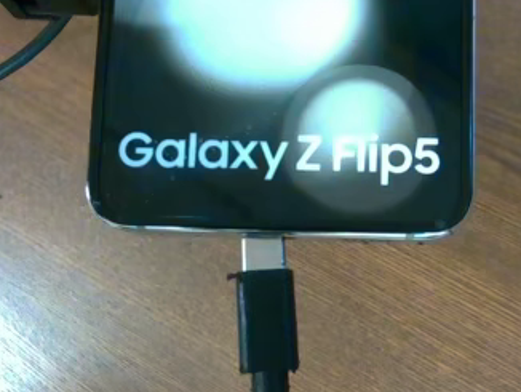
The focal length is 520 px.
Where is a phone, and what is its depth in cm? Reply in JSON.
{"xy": [283, 95], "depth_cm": 8.7}
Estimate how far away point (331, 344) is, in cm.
29.4
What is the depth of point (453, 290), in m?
0.29
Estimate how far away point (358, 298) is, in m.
0.30
